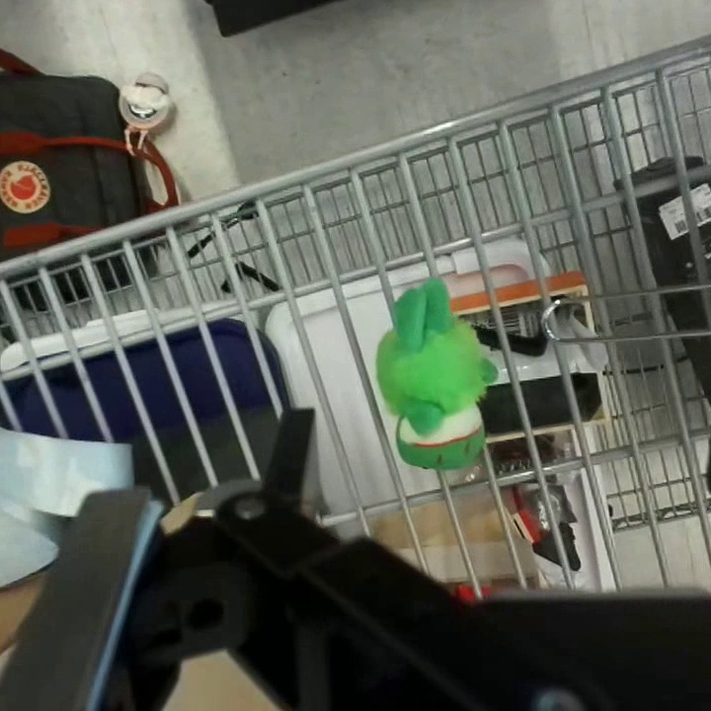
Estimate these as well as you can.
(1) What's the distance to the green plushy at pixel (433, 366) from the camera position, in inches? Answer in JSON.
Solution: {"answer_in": 11.6}
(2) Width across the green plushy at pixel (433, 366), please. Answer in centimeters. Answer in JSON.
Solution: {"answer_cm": 4.9}
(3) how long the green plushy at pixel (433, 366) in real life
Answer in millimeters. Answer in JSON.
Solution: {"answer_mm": 81}
